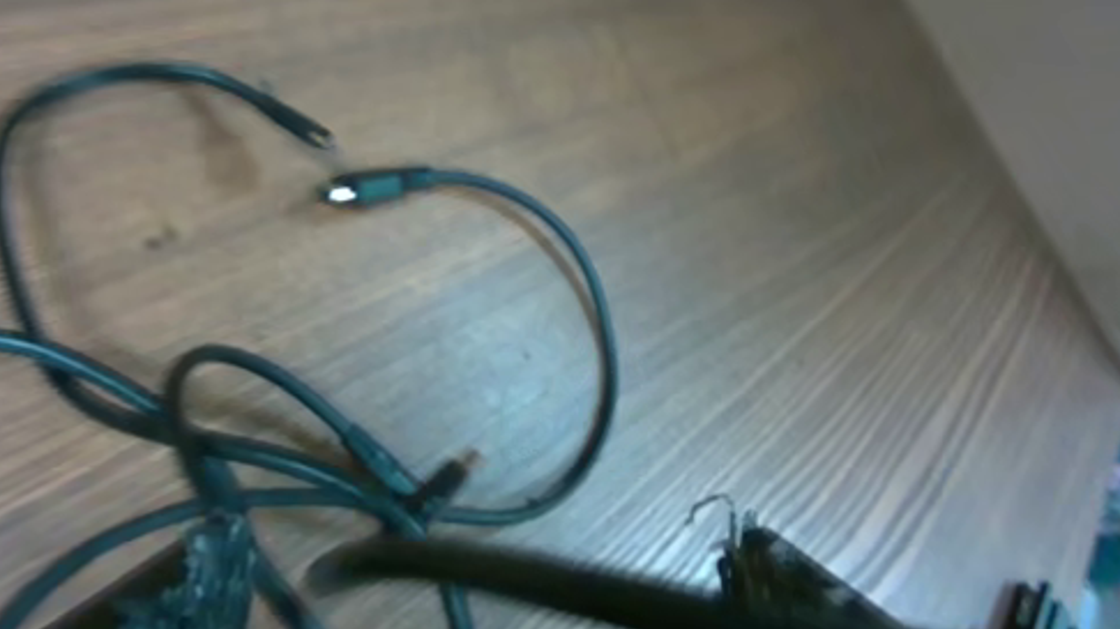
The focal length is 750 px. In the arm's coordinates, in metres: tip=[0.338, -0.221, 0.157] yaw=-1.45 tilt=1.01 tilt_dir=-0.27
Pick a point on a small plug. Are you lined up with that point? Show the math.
Small plug: pixel (374, 187)
Going straight down, the gripper lands at: (211, 607)
Gap right in the picture ≈ 0.035 m
Gap up in the picture ≈ 0.158 m
Picture right, in the arm's axes = (cos(yaw), sin(yaw)) = (cos(-1.45), sin(-1.45)) = (0.121, -0.993)
Picture up, in the arm's axes = (-sin(yaw), cos(yaw)) = (0.993, 0.121)
Move = gap right · picture right + gap up · picture up = 0.035 · (0.121, -0.993) + 0.158 · (0.993, 0.121) = (0.161, -0.016) m
New position = tip + move = (0.338, -0.221) + (0.161, -0.016) = (0.499, -0.237) m
Distance to move = √(0.161² + (-0.016)²) = 0.162 m
Lined up (within 0.02 m)? 0.162 ≥ 0.02, so no
